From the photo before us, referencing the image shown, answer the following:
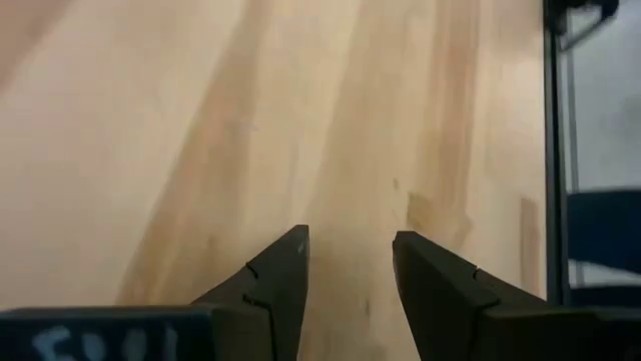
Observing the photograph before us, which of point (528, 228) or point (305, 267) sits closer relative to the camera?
point (305, 267)

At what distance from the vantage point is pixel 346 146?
138 millimetres

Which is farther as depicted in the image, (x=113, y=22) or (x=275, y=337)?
(x=113, y=22)

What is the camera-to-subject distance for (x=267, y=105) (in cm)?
12.3

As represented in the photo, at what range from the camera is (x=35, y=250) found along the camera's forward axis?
0.271ft

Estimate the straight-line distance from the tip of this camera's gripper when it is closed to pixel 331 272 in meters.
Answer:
0.02

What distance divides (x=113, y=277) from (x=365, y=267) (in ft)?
0.28

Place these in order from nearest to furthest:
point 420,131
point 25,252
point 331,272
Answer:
point 25,252 < point 331,272 < point 420,131

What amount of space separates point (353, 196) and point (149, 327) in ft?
0.34

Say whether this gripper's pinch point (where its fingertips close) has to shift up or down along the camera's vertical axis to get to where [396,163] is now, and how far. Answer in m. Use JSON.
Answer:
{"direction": "up", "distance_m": 0.028}

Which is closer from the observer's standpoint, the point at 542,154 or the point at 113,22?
the point at 113,22

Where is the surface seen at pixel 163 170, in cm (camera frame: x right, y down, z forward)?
(-5.0, -0.4, 10.1)

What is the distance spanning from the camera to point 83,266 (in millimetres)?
86

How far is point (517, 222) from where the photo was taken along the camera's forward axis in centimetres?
18.7

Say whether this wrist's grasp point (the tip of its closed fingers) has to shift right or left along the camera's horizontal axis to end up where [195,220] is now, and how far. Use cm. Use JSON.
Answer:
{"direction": "left", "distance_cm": 5.1}

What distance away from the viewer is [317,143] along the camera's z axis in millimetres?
131

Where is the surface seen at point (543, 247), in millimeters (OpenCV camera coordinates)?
(134, 38, 195)

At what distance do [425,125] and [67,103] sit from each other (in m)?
0.15

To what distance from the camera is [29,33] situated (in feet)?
0.30

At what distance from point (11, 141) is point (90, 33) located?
0.04 meters

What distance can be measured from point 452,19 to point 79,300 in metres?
0.22

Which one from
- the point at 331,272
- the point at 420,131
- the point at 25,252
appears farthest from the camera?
the point at 420,131

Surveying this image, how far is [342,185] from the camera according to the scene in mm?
133

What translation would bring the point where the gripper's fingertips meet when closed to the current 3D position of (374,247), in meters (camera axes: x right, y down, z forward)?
(0.011, 0.007, 0.025)

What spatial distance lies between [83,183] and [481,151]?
0.18m

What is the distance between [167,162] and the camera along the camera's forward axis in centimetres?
10.2

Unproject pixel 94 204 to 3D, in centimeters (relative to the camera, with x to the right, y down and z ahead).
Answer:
(-6.4, 0.6, 9.0)
